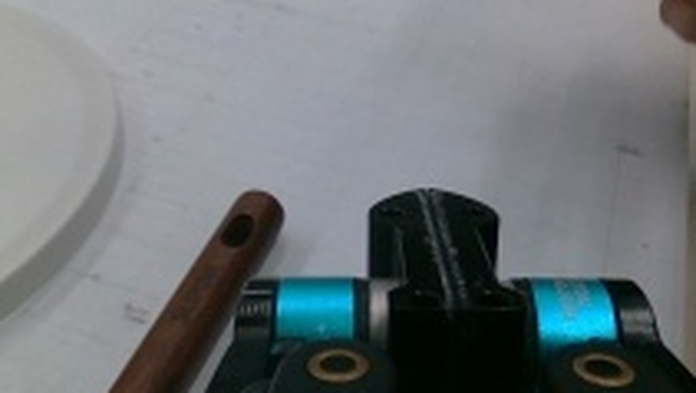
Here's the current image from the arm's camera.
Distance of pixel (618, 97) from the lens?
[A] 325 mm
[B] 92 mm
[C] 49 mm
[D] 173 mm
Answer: [A]
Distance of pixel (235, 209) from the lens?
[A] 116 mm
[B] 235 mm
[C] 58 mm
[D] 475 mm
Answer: [B]
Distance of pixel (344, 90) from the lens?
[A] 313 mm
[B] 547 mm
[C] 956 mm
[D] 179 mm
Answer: [A]
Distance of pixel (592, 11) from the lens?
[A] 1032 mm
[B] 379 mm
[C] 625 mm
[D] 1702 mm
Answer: [B]
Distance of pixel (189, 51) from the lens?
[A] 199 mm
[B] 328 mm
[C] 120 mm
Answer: [B]
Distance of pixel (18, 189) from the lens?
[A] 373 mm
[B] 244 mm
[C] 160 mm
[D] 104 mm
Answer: [B]
